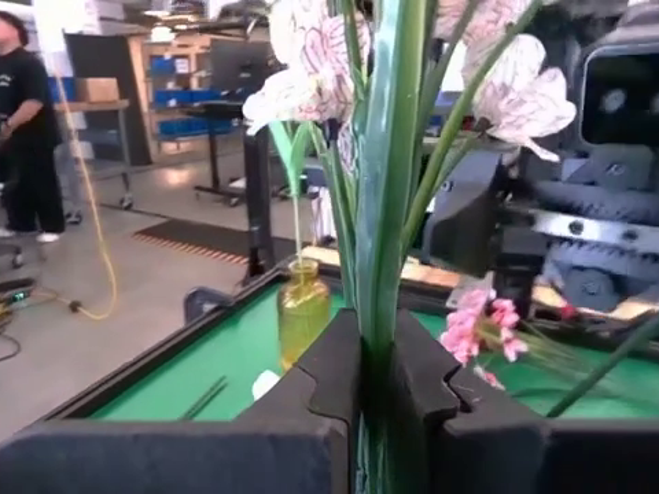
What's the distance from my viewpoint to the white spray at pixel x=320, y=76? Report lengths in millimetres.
92 millimetres
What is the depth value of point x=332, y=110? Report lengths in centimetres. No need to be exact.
9 centimetres
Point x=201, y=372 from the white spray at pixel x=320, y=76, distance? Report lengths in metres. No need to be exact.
0.49 metres
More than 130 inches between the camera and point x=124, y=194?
Yes
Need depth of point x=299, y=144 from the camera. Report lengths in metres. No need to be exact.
0.49 metres
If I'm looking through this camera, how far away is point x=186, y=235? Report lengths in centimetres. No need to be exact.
351 centimetres
